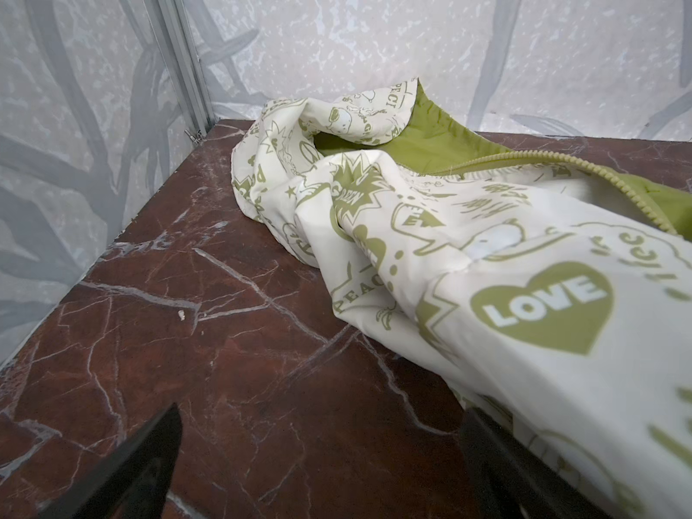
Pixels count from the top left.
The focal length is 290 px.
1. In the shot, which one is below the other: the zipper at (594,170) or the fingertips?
The fingertips appear below the zipper at (594,170) in the shot.
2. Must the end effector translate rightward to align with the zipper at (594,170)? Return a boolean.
True
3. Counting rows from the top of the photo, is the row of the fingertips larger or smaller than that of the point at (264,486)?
The row number is smaller for the fingertips.
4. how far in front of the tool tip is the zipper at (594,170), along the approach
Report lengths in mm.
About 103mm along the axis.
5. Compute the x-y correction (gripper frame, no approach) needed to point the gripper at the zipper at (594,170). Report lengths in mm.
Move the gripper 156mm right and 56mm up.
